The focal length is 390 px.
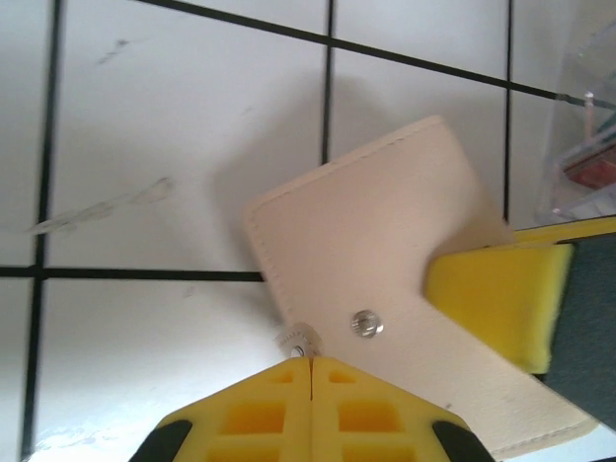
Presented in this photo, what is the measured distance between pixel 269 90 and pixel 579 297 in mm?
125

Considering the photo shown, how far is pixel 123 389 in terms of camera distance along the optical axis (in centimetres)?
13.2

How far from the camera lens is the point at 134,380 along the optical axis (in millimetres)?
132

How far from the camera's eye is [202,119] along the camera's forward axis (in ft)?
0.480

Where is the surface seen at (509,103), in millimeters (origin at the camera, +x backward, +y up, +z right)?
(-199, 65, 103)

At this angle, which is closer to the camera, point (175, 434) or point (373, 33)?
point (175, 434)

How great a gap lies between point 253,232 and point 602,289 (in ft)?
0.320

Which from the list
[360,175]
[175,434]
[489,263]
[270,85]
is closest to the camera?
[175,434]

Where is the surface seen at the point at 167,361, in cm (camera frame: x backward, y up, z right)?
(-13.5, -4.6, -4.9)

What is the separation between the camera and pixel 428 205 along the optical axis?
0.125 meters

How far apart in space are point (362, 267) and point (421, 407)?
0.061 meters

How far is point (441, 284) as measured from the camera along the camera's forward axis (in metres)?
0.119

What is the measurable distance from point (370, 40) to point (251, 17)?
0.053 meters

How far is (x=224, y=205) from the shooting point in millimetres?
145

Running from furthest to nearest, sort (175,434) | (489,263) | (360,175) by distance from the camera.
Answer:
(360,175) → (489,263) → (175,434)

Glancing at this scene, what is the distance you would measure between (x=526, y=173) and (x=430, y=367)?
0.434 ft

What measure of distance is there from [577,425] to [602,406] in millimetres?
30

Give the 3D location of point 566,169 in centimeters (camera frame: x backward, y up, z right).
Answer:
(-20.4, 3.2, 13.5)

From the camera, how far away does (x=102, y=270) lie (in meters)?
0.133

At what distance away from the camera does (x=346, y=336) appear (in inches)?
4.84

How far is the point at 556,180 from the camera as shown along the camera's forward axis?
0.677 feet

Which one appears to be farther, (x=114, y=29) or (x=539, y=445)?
(x=114, y=29)
